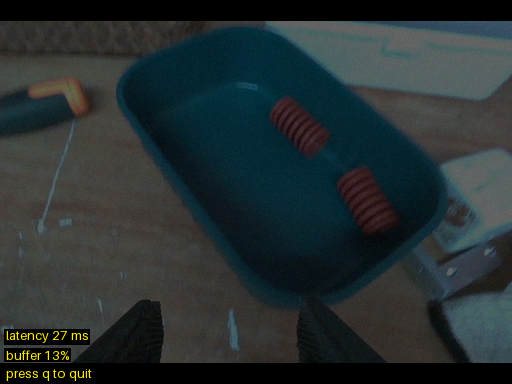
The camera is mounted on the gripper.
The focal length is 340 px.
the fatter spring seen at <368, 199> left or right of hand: right
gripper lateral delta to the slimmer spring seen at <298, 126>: 0.058 m right
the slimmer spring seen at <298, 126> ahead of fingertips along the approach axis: 0.234 m
